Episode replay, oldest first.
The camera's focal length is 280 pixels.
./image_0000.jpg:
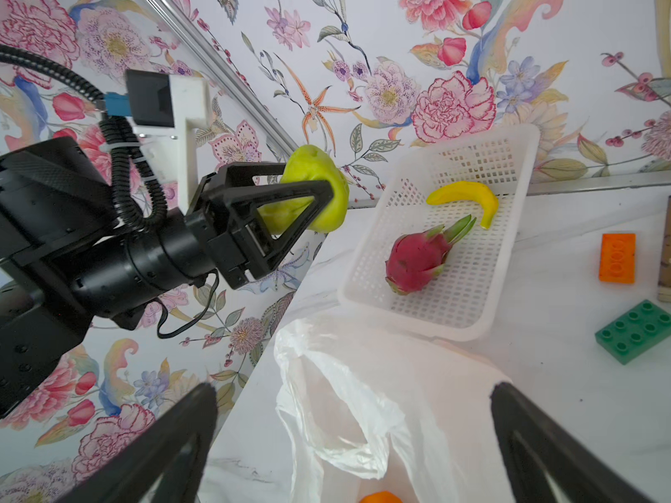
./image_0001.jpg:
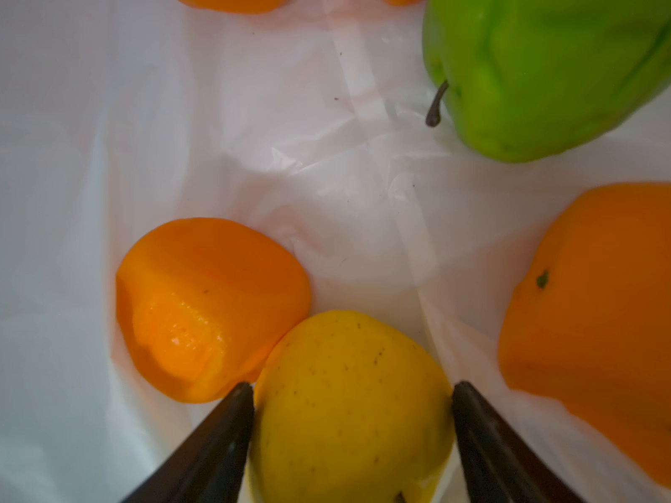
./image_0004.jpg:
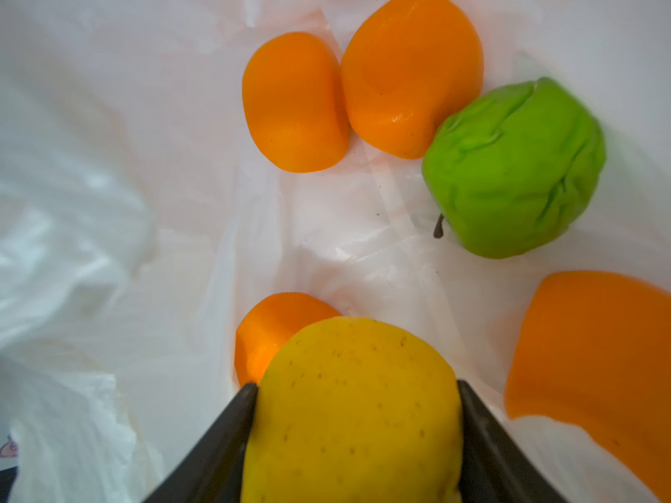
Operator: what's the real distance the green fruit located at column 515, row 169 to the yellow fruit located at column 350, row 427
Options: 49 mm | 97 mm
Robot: 97 mm
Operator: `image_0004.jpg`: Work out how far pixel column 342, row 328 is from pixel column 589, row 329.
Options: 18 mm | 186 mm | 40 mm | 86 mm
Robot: 86 mm
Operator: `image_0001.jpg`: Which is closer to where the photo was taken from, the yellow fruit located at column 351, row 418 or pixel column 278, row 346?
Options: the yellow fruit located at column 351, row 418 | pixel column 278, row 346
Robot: the yellow fruit located at column 351, row 418
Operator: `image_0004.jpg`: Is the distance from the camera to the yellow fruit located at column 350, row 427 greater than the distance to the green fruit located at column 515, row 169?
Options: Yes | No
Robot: No
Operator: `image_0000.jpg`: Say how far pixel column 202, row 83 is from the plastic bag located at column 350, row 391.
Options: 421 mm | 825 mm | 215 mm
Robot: 215 mm
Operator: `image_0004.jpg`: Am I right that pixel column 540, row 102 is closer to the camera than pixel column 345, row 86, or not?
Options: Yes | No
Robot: Yes
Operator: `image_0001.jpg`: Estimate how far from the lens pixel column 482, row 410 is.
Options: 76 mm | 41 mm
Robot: 76 mm
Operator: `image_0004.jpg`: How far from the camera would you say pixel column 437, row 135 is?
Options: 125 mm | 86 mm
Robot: 125 mm
